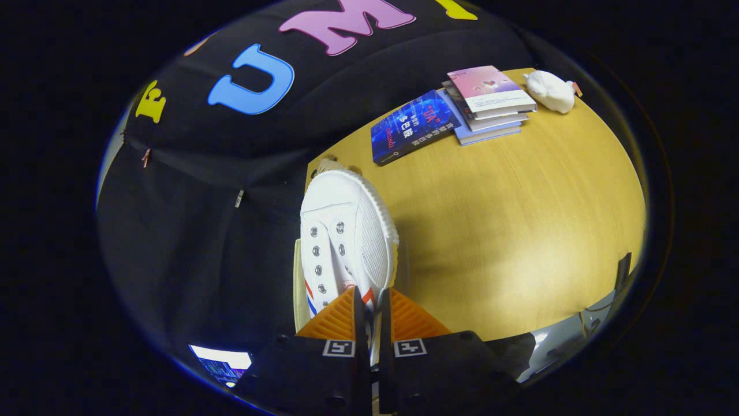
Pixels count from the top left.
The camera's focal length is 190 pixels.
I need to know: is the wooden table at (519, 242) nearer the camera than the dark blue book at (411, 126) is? yes
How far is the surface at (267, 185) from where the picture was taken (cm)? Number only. 101.0
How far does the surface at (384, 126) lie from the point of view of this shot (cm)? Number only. 53.5
